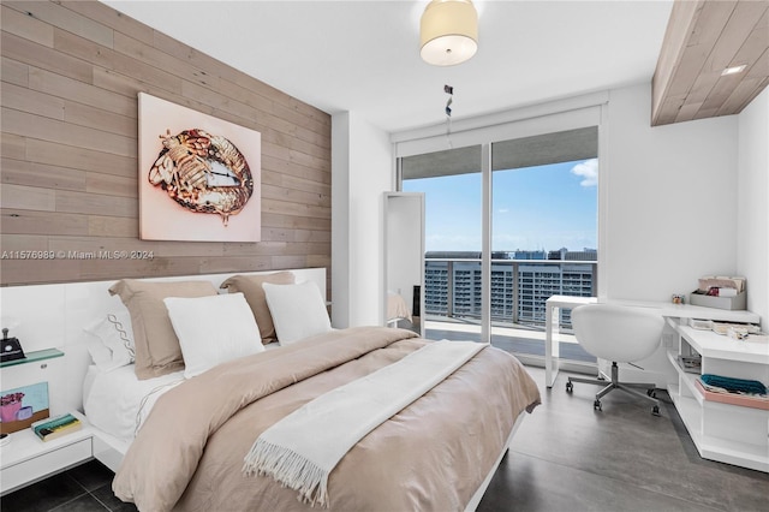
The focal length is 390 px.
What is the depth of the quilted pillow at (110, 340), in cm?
220.3
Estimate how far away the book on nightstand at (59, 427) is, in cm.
193.8
